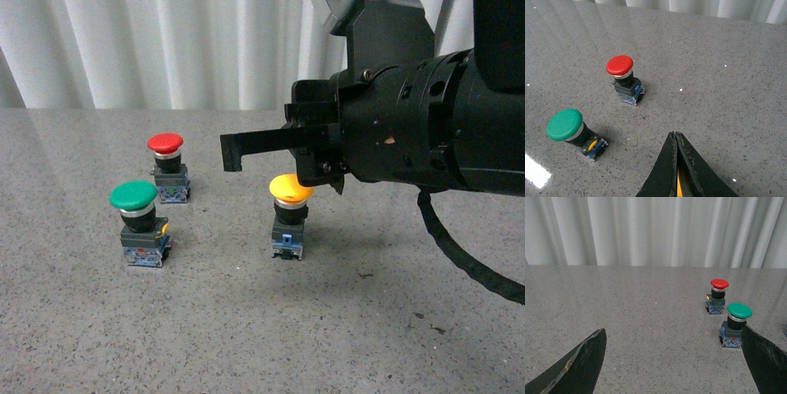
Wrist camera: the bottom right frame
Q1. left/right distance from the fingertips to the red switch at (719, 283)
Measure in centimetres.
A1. Right 13 centimetres.

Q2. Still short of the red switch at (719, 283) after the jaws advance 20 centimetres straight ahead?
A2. Yes.

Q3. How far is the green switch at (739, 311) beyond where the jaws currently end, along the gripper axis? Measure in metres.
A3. 0.14 metres.

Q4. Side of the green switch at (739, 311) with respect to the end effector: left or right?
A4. Right.

